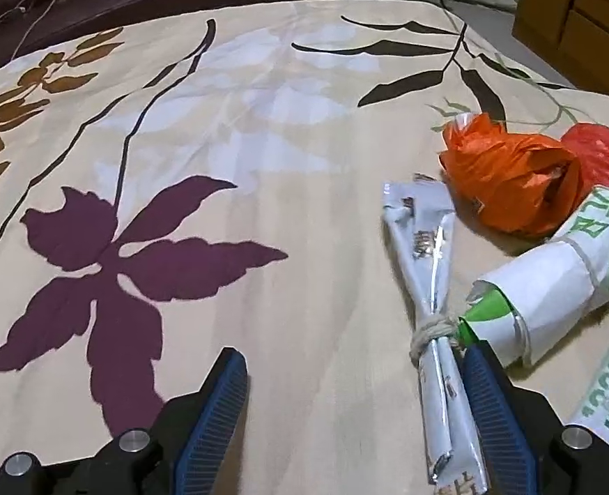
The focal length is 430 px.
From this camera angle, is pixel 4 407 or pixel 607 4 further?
pixel 607 4

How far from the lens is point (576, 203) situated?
138 mm

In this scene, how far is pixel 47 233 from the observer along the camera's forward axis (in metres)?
0.17

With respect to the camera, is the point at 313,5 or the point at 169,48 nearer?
the point at 169,48

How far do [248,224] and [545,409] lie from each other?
0.12m

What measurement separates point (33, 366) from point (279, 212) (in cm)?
11.6

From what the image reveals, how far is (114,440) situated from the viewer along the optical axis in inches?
2.96

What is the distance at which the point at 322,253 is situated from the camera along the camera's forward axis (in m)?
0.16

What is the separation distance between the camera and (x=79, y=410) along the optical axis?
0.404ft

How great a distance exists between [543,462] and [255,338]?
3.78 inches

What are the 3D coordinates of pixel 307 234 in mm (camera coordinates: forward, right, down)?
(164, 1, -5)

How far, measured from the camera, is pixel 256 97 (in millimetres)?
226

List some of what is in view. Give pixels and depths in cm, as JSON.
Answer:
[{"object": "orange bag", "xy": [515, 180], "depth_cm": 13.9}, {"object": "knotted silver wrapper", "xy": [430, 324], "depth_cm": 12.3}, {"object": "floral bedspread", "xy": [104, 198], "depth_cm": 18.6}]

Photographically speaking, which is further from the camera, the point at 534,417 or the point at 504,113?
the point at 504,113

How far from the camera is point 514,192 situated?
0.462 ft

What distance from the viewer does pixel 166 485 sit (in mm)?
68

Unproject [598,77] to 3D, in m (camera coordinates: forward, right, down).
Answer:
(1.169, 1.029, -0.618)

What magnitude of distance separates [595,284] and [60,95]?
363mm
